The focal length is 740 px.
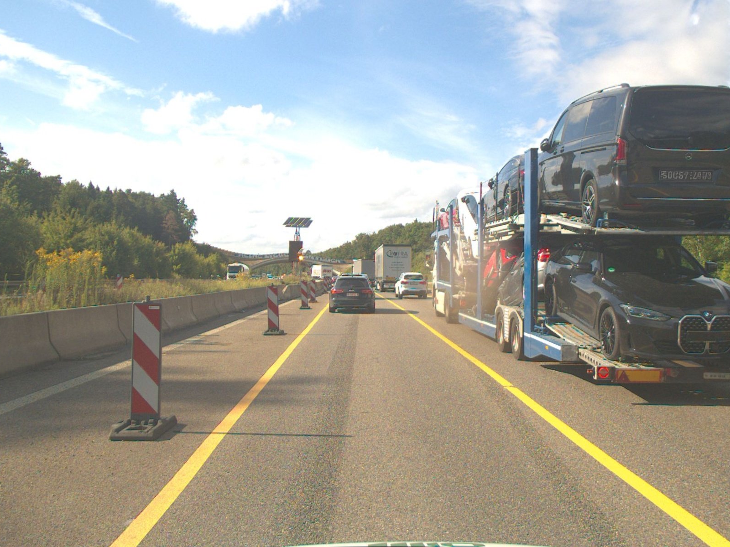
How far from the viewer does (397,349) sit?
15.0m

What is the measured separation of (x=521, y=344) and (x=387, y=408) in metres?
5.42

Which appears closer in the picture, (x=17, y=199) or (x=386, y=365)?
(x=386, y=365)

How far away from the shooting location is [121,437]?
7.01 meters

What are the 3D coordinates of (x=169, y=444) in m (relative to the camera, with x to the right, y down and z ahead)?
(-1.86, 1.56, 7.09)

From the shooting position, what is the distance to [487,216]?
55.2 ft

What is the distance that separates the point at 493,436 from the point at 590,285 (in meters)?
4.23

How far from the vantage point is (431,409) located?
27.5 feet

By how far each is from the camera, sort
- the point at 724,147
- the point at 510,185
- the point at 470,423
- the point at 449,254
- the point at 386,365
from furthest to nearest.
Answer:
the point at 449,254
the point at 510,185
the point at 386,365
the point at 724,147
the point at 470,423

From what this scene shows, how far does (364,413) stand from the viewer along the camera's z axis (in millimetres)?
8187

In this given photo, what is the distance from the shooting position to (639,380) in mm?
8327

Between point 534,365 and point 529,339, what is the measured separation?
24.1 inches

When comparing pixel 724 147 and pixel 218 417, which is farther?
pixel 724 147

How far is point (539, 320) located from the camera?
11771 mm

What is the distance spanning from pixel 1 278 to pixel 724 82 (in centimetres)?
5814

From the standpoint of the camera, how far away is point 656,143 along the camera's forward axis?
28.9ft

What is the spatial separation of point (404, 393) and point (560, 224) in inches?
149

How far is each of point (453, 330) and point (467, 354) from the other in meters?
5.99

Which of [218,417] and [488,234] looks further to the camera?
[488,234]

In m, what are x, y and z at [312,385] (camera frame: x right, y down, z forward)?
(-0.72, 1.48, 10.21)

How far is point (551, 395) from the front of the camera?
9.22m

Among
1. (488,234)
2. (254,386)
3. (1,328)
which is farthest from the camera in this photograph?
(488,234)

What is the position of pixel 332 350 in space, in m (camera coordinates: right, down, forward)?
(-0.65, 1.49, 14.97)
